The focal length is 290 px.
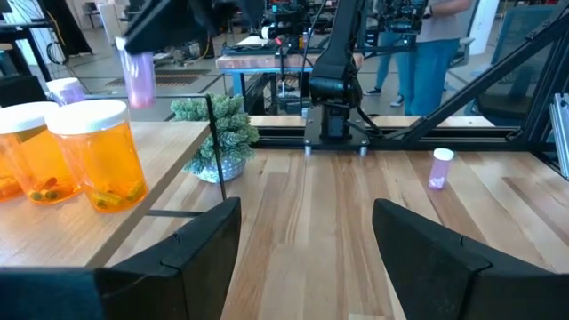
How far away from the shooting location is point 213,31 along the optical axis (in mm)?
276

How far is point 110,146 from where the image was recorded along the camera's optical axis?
0.18m

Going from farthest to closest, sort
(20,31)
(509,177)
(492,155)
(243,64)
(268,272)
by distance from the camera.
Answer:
(20,31) → (243,64) → (492,155) → (509,177) → (268,272)

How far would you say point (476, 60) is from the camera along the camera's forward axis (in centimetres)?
358.0

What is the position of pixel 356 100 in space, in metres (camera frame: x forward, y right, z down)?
(0.539, 0.130, -0.117)

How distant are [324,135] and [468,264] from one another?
0.53m

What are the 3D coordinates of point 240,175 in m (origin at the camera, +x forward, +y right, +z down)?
(0.514, -0.082, 0.023)

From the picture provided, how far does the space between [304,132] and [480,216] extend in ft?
1.17

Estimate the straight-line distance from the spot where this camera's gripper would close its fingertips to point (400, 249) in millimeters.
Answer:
34

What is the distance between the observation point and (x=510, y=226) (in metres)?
0.37

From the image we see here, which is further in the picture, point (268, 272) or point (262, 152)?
point (262, 152)

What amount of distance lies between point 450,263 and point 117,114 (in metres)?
0.19

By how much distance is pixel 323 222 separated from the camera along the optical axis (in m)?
0.40

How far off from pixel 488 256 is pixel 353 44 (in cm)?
49.5

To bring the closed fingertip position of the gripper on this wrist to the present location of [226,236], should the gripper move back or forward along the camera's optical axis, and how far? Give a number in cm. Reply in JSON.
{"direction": "back", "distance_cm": 2.6}

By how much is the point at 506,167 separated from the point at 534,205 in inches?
4.29

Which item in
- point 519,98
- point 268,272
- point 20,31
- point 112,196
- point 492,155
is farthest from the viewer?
point 20,31

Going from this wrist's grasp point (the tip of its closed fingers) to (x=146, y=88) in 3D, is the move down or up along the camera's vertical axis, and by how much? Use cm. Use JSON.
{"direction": "up", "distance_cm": 8.7}

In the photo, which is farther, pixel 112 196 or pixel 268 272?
pixel 268 272

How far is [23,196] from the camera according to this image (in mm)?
226

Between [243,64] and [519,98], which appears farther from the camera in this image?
[519,98]

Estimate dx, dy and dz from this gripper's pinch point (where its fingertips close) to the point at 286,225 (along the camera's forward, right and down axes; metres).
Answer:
(0.287, -0.010, 0.067)

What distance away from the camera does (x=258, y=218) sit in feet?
1.35

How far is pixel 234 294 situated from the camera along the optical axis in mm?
306

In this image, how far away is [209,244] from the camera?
71mm

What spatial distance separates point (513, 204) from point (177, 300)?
49.8 centimetres

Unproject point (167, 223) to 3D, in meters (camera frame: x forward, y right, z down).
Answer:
(0.411, -0.170, 0.087)
